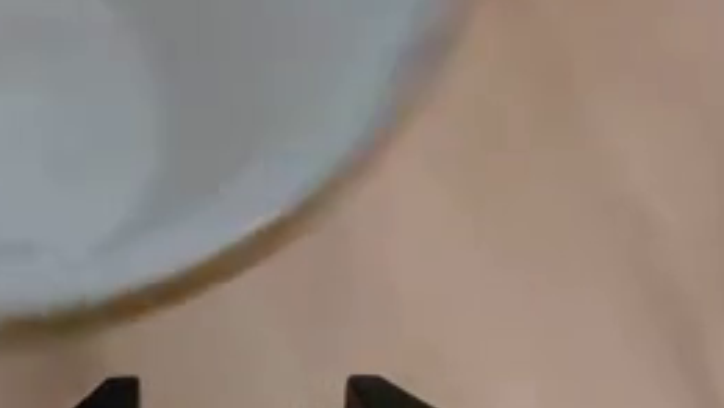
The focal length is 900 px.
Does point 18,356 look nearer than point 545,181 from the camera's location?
Yes

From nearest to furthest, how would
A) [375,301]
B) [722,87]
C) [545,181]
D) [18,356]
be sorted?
[18,356] < [375,301] < [545,181] < [722,87]

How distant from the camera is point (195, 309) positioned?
193 millimetres

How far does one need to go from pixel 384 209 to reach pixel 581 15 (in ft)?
0.24

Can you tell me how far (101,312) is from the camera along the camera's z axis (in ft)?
0.61

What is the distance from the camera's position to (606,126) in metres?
0.24

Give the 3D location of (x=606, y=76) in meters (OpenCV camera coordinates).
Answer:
(0.058, -0.031, 0.242)

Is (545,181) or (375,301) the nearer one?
(375,301)

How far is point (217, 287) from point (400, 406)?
10.5 centimetres

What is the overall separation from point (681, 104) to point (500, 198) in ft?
0.19

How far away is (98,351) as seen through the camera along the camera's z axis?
0.601 ft

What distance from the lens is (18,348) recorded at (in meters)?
0.18

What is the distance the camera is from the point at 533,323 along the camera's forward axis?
0.729 feet

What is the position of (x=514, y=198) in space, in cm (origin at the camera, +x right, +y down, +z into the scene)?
(3.5, -0.1, 22.6)

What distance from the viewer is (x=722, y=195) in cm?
24.8

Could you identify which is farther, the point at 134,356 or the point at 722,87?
the point at 722,87

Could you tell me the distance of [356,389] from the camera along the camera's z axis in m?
0.11

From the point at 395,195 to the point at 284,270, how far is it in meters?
0.03

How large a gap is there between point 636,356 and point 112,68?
0.462ft

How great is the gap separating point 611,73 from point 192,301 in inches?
4.75

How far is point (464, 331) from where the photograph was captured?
0.21 metres

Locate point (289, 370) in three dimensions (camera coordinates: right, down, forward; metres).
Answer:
(-0.016, 0.037, 0.198)

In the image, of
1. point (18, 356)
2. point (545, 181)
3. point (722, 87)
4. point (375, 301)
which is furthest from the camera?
point (722, 87)
